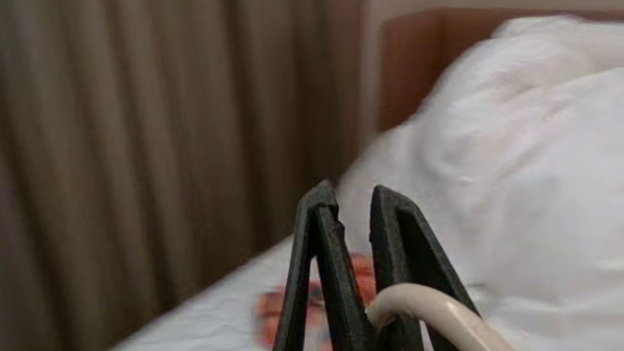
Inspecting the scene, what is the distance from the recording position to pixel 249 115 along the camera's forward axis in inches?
79.28

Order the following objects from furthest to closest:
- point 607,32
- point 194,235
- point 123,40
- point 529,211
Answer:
point 194,235, point 123,40, point 607,32, point 529,211

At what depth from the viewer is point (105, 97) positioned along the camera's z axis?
1588 mm

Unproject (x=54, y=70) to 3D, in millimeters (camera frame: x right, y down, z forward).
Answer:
(-638, -257, 1485)

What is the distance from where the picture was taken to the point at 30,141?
1495 mm

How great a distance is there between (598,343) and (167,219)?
1301 millimetres

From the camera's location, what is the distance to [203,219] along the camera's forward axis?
1882mm

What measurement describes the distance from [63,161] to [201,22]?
1.926ft

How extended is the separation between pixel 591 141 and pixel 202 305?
77.0 cm

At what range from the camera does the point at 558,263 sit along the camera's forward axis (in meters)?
0.83

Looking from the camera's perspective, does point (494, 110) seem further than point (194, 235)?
No

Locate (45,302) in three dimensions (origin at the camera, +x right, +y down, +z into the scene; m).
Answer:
(-0.771, 0.366, 1.673)

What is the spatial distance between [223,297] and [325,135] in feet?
3.59

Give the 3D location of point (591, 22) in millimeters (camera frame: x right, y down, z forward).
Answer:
(648, -352, 1403)

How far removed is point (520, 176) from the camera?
0.91 meters

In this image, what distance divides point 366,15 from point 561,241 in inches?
36.66

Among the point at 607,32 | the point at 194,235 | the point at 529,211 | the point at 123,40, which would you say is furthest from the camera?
the point at 194,235

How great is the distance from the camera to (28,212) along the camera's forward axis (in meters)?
1.60

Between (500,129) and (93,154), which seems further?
(93,154)

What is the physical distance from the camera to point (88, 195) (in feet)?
5.34

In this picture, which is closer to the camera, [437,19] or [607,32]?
[607,32]

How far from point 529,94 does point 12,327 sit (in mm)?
1447

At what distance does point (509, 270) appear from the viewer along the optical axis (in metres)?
0.89
